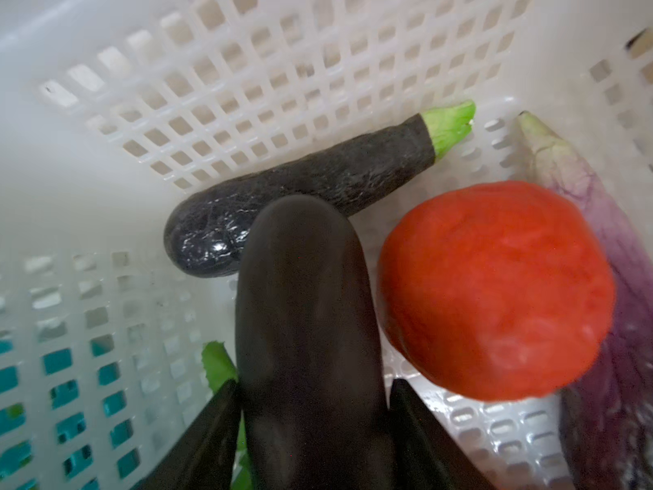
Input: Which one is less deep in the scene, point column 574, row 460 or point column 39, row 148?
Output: Point column 39, row 148 is nearer.
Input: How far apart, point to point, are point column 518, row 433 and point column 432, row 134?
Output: Looks like 14.1 centimeters.
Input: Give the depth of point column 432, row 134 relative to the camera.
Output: 12.9 centimeters from the camera.
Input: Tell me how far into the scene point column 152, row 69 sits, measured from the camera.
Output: 7.9 centimeters, roughly.
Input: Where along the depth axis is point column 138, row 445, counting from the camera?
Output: Point column 138, row 445 sits about 9.9 centimeters away.
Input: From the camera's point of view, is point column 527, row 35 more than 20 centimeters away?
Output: No.
